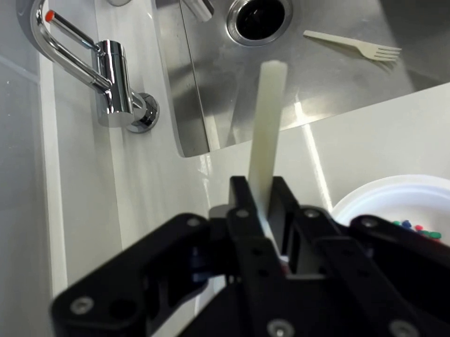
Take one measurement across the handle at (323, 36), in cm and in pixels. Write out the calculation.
Actual size ≈ 8.5 cm
Edges: (304, 32), (356, 43)
Apparent size = √((356 − 304)² + (43 − 32)²) = 53 px
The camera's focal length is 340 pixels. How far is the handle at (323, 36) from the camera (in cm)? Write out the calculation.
Distance from the camera = focal length × actual size ÷ apparent size = 340 × 8.5 ÷ 53 = 54.5 cm
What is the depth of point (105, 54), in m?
0.375
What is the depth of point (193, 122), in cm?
61.4
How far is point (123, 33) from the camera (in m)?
0.490
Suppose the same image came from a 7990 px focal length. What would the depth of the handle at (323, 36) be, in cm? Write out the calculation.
Distance from the camera = focal length × actual size ÷ apparent size = 7990 × 8.5 ÷ 53 = 1281.4 cm
